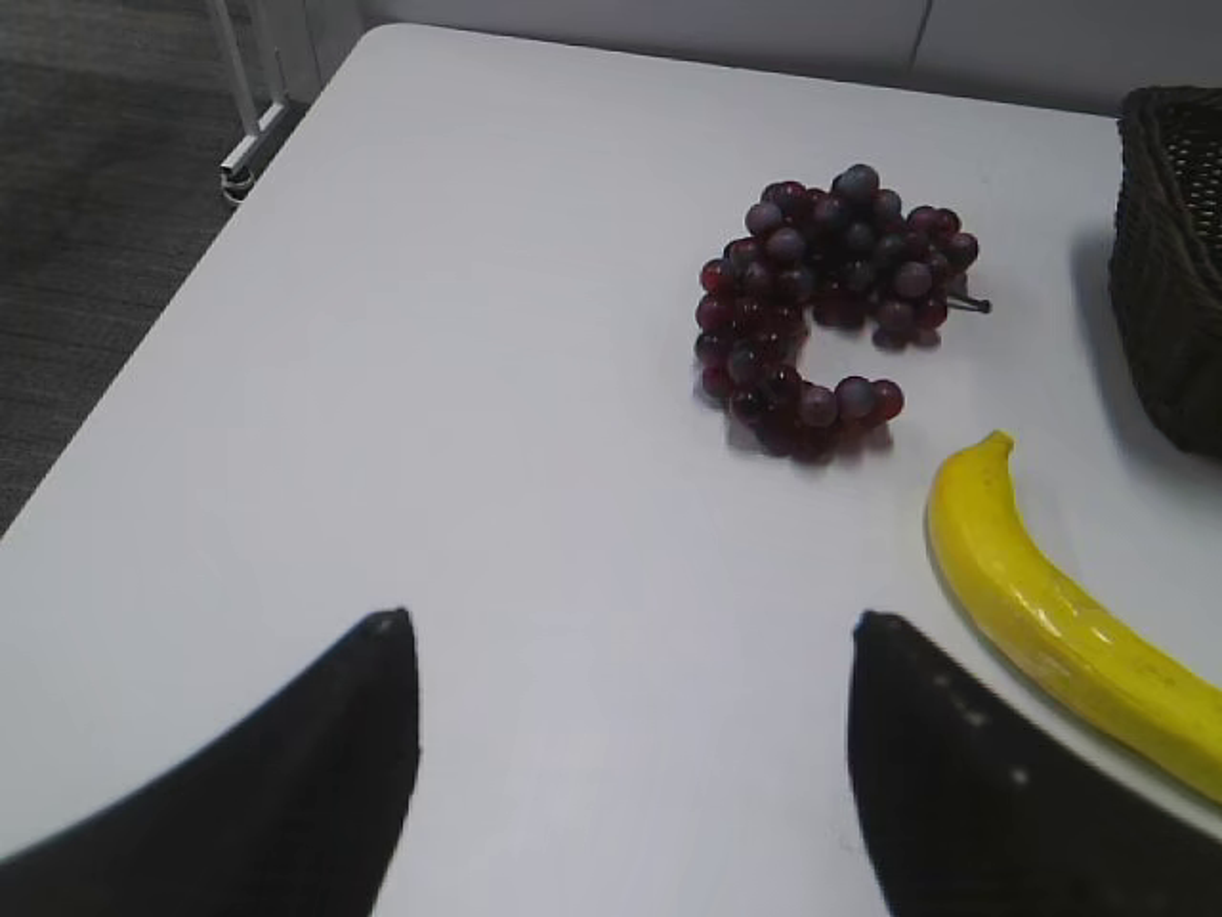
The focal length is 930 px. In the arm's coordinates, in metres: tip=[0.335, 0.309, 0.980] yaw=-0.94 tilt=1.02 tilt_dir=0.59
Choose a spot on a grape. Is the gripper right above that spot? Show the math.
Grape: pixel (821, 308)
Going straight down, the gripper lands: below the image
Error right in the image ≈ 0.125 m
Error up in the image ≈ 0.321 m
Image right, in the arm's axes = (cos(yaw), sin(yaw)) = (cos(-0.94), sin(-0.94)) = (0.590, -0.808)
Image up, in the arm's axes = (-sin(yaw), cos(yaw)) = (0.808, 0.590)
Move = error right × image right + error up × image up = 0.125 × (0.590, -0.808) + 0.321 × (0.808, 0.590) = (0.333, 0.088) m
Target = tip + move = (0.335, 0.309) + (0.333, 0.088) = (0.668, 0.397) m
Length of the move = √(0.333² + 0.088²) = 0.344 m
Lined up (within 0.02 m)? 0.344 ≥ 0.02, so no
